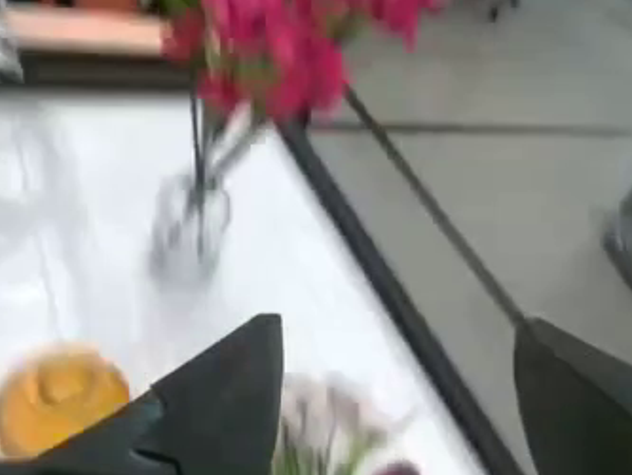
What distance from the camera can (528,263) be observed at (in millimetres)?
2208

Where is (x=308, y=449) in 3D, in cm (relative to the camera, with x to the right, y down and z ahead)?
(-0.5, 15.3, 44.5)

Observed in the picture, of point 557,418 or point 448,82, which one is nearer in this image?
point 557,418

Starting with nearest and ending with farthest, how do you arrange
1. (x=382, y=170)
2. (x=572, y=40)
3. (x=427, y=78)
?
(x=382, y=170) < (x=427, y=78) < (x=572, y=40)

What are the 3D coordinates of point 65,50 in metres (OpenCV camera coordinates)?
(-0.291, -0.218, 0.724)

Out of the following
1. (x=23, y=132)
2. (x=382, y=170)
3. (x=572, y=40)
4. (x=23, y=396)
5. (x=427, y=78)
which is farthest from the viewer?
(x=572, y=40)

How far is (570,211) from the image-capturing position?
255.1 centimetres

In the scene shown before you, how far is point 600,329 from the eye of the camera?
2057 millimetres

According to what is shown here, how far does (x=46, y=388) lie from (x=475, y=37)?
3.773 metres

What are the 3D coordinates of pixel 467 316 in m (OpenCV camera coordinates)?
(0.479, 0.247, 1.910)

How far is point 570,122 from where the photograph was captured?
125.71 inches

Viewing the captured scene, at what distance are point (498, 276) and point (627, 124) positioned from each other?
1.940m

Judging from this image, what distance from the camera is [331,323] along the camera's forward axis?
22.15 inches

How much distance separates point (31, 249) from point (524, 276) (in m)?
1.899

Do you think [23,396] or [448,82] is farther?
[448,82]

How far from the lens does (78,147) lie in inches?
24.82

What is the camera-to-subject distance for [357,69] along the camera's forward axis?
9.509 feet

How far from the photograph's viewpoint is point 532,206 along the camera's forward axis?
98.32 inches

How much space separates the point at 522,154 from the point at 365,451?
2553 mm

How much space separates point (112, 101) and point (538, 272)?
6.006 feet

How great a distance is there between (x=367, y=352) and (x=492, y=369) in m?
1.342

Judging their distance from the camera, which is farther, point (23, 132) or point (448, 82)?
point (448, 82)

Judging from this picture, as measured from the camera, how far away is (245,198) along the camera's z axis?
0.651 m
